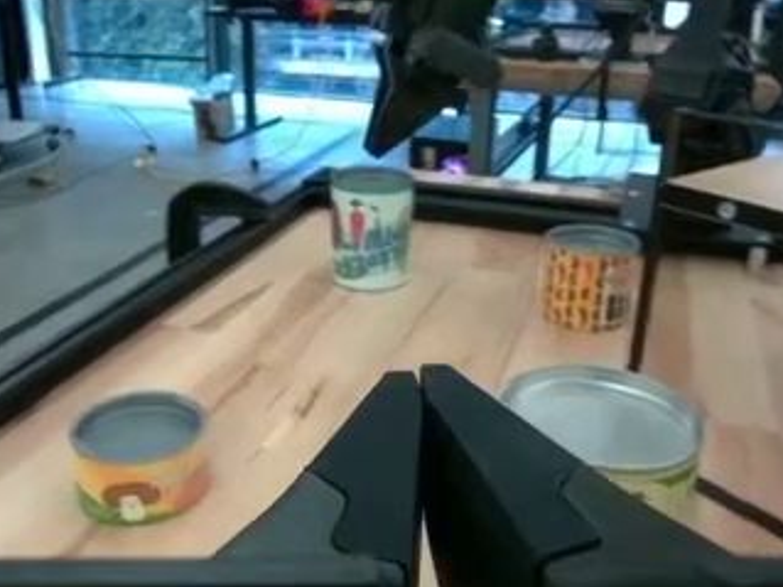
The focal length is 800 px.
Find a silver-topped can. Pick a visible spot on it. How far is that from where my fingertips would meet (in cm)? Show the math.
Where the fingertips would meet: at (415, 402), depth ≈ 11.0 cm
Silver-topped can: at (605, 423), depth ≈ 26.8 cm
Ahead = object depth - fingertip depth = 26.8 - 11.0 = 15.8 cm
Right of the fingertips ≈ 7.9 cm
Down from the fingertips ≈ 3.5 cm
Total distance = sqrt(ahead^2 + right^2 + down^2) = sqrt(15.8^2 + 7.9^2 + 3.5^2) = 18.0 cm
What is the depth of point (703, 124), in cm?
65.5
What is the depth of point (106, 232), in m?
3.045
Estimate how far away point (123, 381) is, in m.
0.477
